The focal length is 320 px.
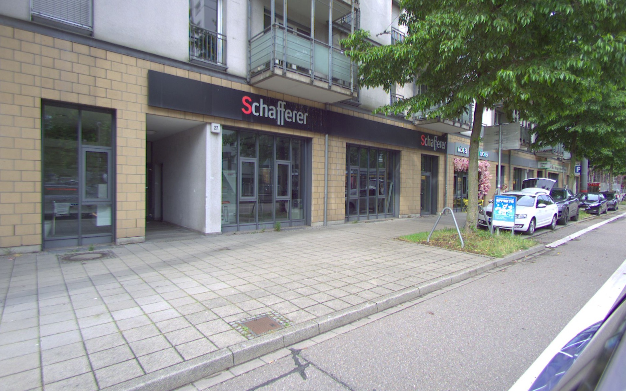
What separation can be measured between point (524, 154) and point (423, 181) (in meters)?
12.4

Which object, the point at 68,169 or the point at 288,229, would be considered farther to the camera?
the point at 288,229

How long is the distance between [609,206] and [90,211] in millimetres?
29999

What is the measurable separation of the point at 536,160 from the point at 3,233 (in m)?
32.6

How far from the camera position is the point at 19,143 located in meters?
6.24

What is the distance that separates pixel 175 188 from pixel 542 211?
1294cm

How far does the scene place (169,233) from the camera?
8891mm

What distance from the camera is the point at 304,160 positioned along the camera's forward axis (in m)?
11.5

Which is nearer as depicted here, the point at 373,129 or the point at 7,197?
the point at 7,197

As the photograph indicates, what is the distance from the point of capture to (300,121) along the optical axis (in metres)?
10.5

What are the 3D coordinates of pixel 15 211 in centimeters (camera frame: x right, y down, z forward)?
(-562, 36, 620)

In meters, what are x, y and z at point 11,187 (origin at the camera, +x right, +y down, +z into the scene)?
(-5.67, -0.09, 6.17)

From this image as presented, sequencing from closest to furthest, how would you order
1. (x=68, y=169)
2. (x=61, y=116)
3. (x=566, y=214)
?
(x=68, y=169) → (x=61, y=116) → (x=566, y=214)

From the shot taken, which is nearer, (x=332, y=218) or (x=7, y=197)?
(x=7, y=197)

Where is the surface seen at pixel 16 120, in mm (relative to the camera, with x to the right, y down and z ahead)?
(-5580, -1317, 6175)

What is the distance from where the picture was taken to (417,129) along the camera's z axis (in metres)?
15.0

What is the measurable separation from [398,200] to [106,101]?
1169 centimetres

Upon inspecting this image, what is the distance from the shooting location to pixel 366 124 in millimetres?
12555

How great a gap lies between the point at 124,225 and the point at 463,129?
15.2 m

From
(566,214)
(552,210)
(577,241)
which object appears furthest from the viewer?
(566,214)

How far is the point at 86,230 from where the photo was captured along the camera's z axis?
8760 millimetres

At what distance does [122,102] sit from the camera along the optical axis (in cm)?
733

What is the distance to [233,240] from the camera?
26.5ft
